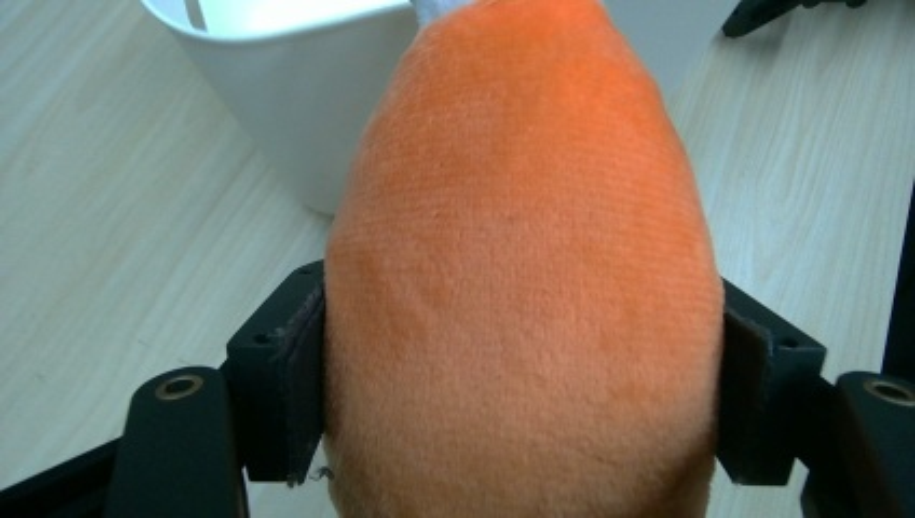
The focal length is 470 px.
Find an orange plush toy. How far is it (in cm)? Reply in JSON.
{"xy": [523, 260], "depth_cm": 6.7}
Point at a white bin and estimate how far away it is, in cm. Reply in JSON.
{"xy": [292, 119], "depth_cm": 16.7}
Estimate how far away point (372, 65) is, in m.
0.15
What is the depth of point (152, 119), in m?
0.29
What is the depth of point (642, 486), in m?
0.07
